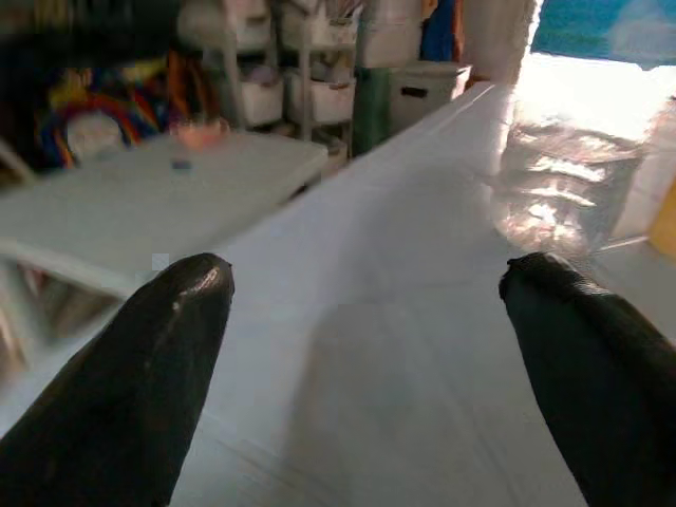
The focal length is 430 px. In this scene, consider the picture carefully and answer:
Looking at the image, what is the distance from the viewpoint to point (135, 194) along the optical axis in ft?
2.97

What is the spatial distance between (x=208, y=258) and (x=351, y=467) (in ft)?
0.23

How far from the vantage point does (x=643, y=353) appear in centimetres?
6.4

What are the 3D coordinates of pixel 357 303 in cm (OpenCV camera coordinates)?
(0.9, 2.2, 17.3)

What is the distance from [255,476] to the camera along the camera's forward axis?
4.46 inches

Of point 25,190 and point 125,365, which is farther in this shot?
point 25,190

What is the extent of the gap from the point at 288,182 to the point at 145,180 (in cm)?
31.7

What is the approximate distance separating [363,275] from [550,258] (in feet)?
0.34

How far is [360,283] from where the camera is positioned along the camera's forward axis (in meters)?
0.18

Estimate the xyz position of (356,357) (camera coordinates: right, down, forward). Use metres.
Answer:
(0.007, 0.038, 0.148)

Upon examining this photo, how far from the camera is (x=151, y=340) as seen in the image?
65 millimetres

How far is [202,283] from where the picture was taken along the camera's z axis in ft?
0.28

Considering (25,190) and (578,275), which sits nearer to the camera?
(578,275)

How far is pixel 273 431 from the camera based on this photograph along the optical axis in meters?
0.12

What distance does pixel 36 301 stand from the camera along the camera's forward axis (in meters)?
0.94

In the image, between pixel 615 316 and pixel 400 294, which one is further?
pixel 400 294

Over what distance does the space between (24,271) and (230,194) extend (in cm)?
47.9
